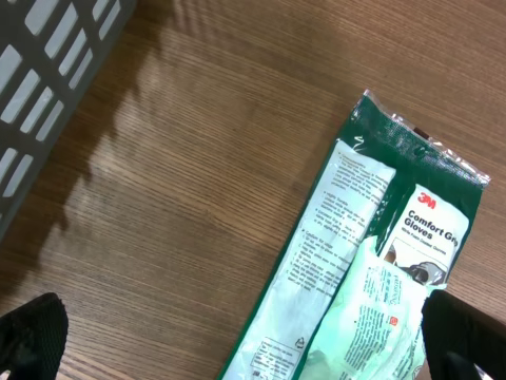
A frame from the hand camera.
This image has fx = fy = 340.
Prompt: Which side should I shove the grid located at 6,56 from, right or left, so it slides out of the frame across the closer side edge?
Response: Right

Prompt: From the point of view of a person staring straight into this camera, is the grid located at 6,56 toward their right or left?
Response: Right

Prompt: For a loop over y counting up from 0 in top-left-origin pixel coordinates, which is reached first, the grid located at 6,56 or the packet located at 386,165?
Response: The grid

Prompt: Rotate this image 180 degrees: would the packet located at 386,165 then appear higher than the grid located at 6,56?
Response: Yes

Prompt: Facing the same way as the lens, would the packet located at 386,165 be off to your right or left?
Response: Right

